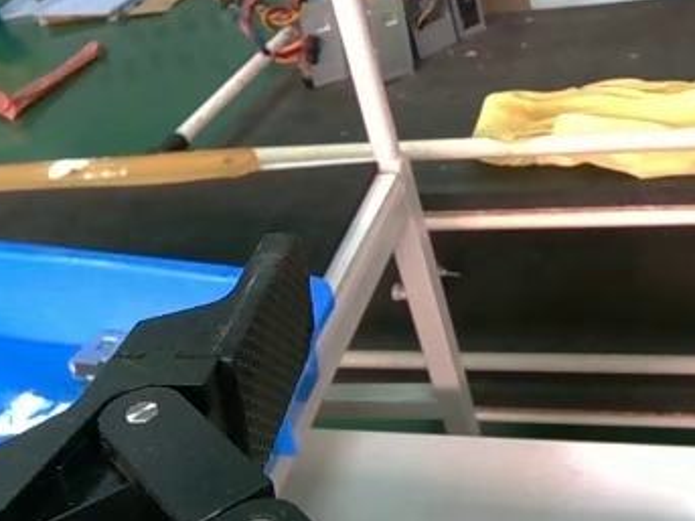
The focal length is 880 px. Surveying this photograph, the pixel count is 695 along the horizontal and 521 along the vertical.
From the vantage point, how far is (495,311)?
153.6cm

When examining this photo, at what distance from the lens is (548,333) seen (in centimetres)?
144.9

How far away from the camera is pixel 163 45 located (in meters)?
4.62

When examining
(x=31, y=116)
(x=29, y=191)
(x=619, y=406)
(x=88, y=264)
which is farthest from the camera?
(x=31, y=116)

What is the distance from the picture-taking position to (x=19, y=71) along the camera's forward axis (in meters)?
4.54

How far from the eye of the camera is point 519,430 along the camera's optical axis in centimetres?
137.9

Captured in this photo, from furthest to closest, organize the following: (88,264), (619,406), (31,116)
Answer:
1. (31,116)
2. (619,406)
3. (88,264)

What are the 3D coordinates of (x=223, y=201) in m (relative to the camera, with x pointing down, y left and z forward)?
(-0.053, 0.105, 0.825)

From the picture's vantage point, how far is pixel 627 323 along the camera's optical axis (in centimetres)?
142.4

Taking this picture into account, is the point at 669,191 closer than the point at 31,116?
Yes

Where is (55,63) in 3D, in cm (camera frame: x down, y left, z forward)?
(-95.7, 136.8, 459.2)

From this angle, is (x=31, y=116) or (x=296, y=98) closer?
(x=296, y=98)

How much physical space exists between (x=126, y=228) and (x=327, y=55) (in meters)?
0.84

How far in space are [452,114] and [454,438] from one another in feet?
2.28

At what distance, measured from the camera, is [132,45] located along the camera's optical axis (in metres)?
4.67

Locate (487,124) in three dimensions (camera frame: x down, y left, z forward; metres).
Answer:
(-0.194, -0.201, 1.244)

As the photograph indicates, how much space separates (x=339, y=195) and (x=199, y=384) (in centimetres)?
67.4

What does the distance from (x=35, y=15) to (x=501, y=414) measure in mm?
4655

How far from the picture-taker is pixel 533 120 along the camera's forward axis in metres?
1.23

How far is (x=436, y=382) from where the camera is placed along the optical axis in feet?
3.10

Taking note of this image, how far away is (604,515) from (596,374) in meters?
0.70

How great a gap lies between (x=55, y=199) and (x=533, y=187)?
573 millimetres

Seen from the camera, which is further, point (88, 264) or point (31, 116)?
point (31, 116)
